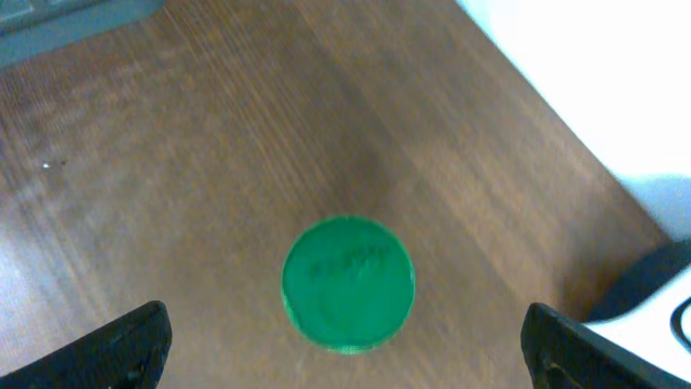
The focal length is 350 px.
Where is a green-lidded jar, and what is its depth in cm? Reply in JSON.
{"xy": [349, 271], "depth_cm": 17.2}
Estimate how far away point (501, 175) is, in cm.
29.6
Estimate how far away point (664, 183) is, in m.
0.28
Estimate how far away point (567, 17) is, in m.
0.28
